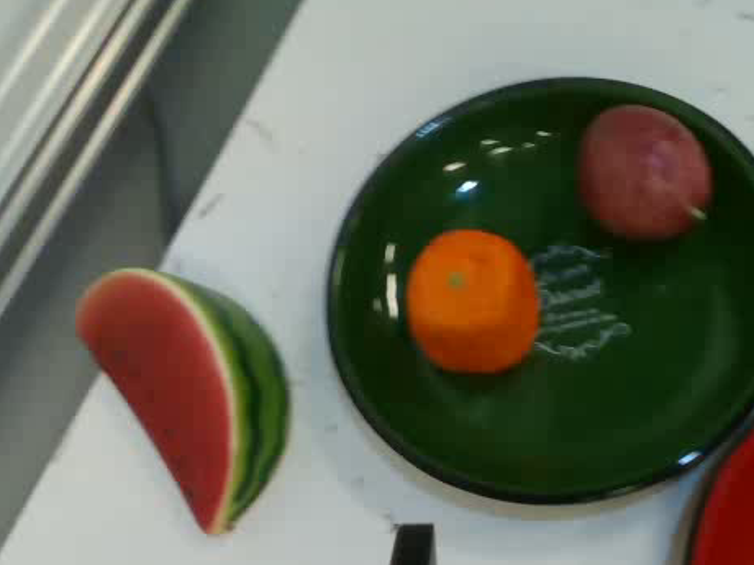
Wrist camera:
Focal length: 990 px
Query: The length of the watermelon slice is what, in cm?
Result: around 12.4 cm
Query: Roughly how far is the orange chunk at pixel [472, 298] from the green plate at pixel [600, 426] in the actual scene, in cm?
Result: About 8.6 cm.
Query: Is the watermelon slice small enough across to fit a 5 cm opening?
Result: no
